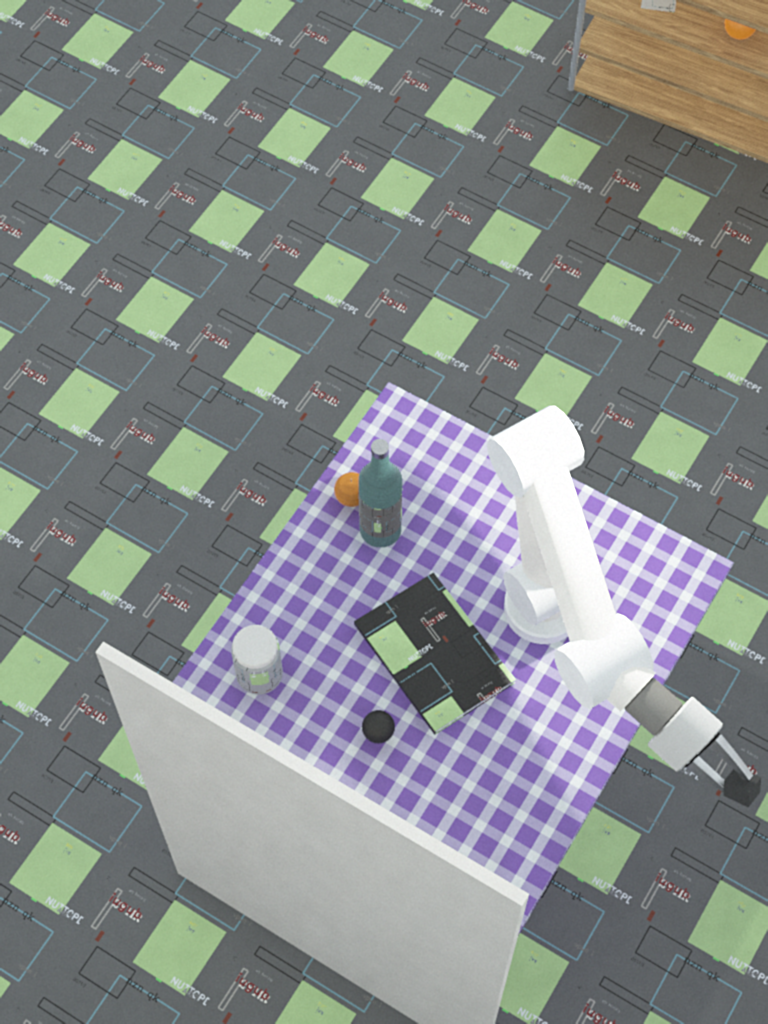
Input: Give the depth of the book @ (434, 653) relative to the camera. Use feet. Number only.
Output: 10.0
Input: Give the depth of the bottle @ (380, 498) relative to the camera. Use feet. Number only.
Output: 9.9
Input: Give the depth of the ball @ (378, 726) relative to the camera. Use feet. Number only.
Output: 9.7
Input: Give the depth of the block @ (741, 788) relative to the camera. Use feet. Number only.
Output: 8.7
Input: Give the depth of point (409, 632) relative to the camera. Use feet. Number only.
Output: 10.1
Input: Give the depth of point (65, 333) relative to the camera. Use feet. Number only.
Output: 14.4
